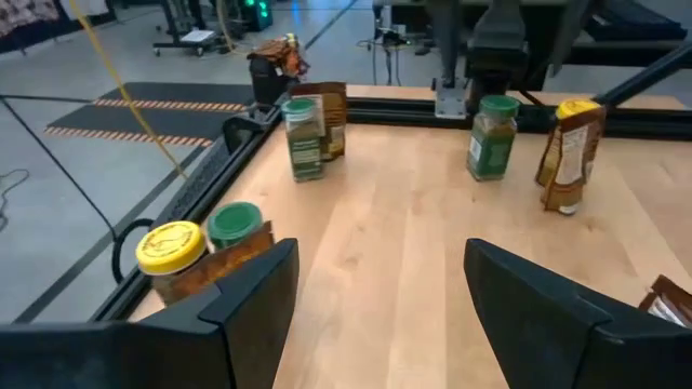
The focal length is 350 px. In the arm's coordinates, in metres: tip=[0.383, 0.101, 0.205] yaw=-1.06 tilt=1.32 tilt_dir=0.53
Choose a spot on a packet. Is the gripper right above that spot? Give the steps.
Packet: at (335, 108)
Where the gripper would land: below the image
Error right in the image: about -0.037 m
Error up in the image: about 0.394 m
Image right, in the arm's axes = (cos(yaw), sin(yaw)) = (cos(-1.06), sin(-1.06)) = (0.489, -0.872)
Image up, in the arm's axes = (-sin(yaw), cos(yaw)) = (0.872, 0.489)
Move = error right * image right + error up * image up = -0.037 * (0.489, -0.872) + 0.394 * (0.872, 0.489) = (0.325, 0.225) m
Target = tip + move = (0.383, 0.101) + (0.325, 0.225) = (0.708, 0.326) m
Length of the move = sqrt(0.325^2 + 0.225^2) = 0.395 m
Lined up (within 0.02 m)? 0.395 >= 0.02, so no
